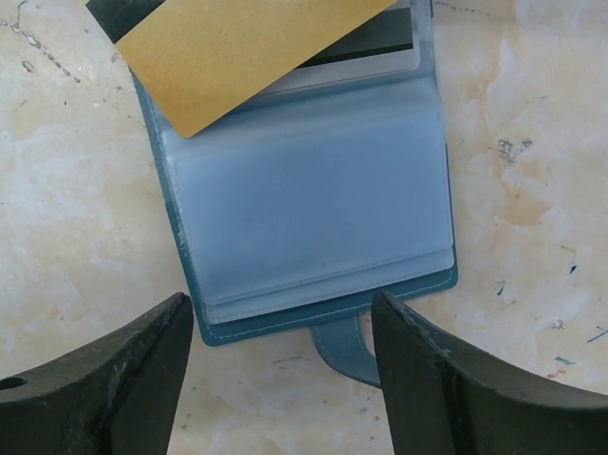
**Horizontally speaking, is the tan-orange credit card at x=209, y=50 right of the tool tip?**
No

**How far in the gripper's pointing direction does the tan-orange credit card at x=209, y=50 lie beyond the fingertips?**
0.04 m

